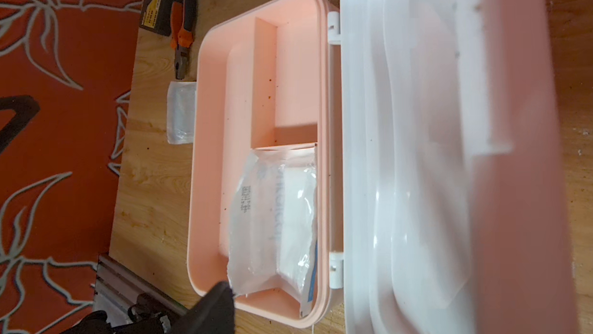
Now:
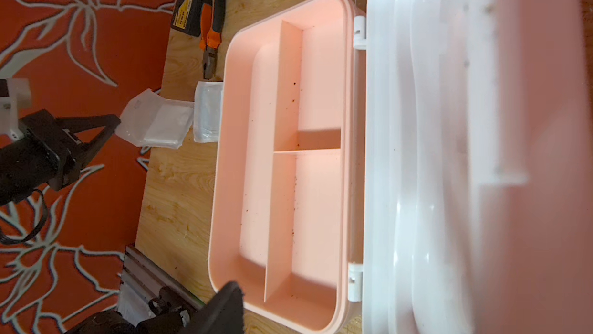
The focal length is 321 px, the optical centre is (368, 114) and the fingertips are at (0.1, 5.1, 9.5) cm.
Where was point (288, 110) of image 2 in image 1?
[264, 107]
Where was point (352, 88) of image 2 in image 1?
[327, 83]
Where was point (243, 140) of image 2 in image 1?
[219, 139]
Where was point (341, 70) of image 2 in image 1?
[316, 66]
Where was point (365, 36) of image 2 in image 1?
[339, 31]
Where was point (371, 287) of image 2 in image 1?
[352, 273]
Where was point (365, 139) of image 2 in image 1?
[341, 132]
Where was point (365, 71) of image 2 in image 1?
[340, 66]
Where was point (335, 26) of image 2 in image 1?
[309, 23]
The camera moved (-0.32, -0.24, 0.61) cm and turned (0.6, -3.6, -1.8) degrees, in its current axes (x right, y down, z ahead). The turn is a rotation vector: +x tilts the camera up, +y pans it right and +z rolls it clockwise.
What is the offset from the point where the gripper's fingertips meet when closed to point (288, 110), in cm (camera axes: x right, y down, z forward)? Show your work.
In image 1: (264, 107)
Lens distortion: small
With the camera's turn undone = (264, 107) rotated by (-0.6, 3.6, 1.8) degrees = (286, 108)
Parallax in x = 286 − 288 = -2 px, too small to triangulate
Estimated depth ≈ 27.6 cm
Right of the camera = (x − centre x) × depth / focal length = (288 − 368) × 27.6 / 321 = -6.9 cm
Down from the camera = (y − centre y) × depth / focal length = (110 − 114) × 27.6 / 321 = -0.3 cm
From the fingertips = (right, down, depth) − fingertips = (-6.9, -0.3, 27.6) − (0.1, 5.1, 9.5) = (-7.0, -5.4, 18.1) cm
Between the fingers? no
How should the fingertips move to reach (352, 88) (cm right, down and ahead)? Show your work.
In image 1: (327, 83)
Lens distortion: small
With the camera's turn undone = (327, 83) rotated by (-0.6, 3.6, 1.8) degrees = (348, 86)
Parallax in x = 348 − 352 = -4 px, too small to triangulate
Estimated depth ≈ 21.6 cm
Right of the camera ≈ -1.1 cm
Down from the camera ≈ -1.6 cm
From the fingertips = (right, down, depth) − fingertips = (-1.1, -1.6, 21.6) − (0.1, 5.1, 9.5) = (-1.2, -6.7, 12.1) cm
Between the fingers? no
